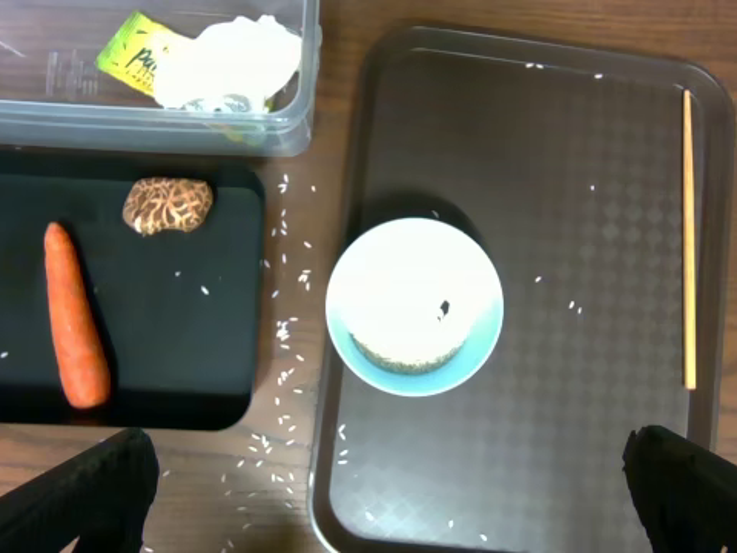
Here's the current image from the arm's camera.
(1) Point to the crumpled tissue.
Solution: [244, 60]
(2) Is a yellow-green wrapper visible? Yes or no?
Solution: yes
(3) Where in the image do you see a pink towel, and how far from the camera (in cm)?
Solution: This photo doesn't show any pink towel.
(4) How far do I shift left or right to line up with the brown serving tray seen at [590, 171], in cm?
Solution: 15.7 cm right
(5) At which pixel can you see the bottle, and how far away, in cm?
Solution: There isn't a bottle in this view.
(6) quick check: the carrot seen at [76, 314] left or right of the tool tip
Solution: left
